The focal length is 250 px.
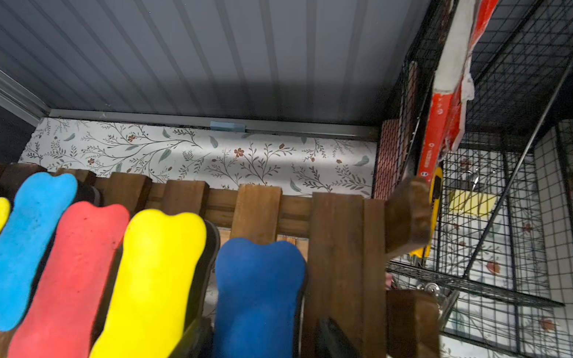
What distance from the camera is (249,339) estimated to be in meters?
0.083

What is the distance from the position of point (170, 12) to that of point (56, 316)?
34.8cm

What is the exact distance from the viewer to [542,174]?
0.390 meters

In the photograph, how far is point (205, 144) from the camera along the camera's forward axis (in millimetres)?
474

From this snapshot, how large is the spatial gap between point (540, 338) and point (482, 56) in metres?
0.331

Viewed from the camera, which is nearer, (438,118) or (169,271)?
(169,271)

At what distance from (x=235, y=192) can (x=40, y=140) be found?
648 mm

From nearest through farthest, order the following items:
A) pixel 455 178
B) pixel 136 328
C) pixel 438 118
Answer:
pixel 136 328 < pixel 438 118 < pixel 455 178

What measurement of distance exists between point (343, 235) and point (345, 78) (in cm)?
31.3

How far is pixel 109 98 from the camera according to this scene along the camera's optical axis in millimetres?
509

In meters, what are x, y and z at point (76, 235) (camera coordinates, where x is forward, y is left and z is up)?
(0.108, 0.100, -0.025)

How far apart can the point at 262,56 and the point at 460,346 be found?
44.7cm

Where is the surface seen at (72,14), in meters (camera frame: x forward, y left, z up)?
(0.340, 0.309, 0.221)

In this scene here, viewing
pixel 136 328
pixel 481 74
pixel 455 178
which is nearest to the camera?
pixel 136 328

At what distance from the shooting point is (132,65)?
0.414m

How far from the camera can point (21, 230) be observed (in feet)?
0.372

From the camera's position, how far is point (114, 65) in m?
0.419

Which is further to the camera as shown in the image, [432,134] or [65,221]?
[432,134]

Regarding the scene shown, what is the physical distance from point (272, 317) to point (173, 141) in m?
0.471

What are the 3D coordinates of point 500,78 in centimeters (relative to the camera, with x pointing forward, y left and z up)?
(35.2, -27.5, 12.1)

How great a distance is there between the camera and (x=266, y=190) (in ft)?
0.443

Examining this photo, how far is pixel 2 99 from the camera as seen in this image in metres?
0.499

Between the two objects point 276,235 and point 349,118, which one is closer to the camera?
point 276,235
